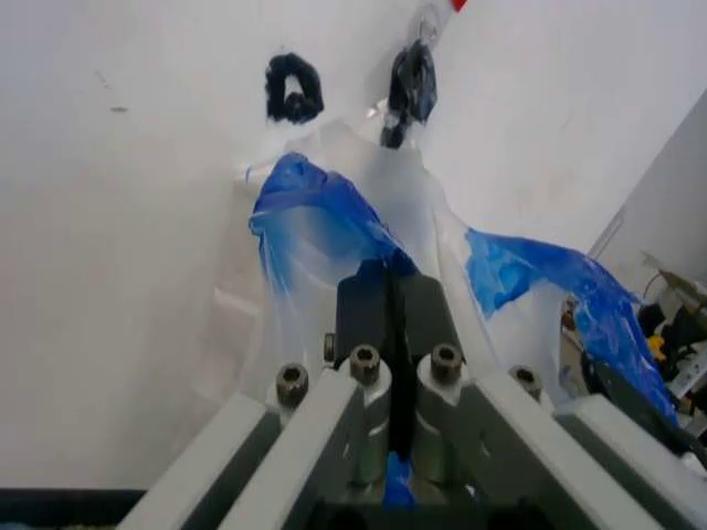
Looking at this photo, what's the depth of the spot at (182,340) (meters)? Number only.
0.421

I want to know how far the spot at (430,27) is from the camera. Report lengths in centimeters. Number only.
37.4

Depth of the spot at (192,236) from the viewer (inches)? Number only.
14.8

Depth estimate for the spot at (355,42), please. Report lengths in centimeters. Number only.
35.6

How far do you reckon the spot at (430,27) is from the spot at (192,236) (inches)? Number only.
11.8

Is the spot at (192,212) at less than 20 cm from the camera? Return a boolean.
false

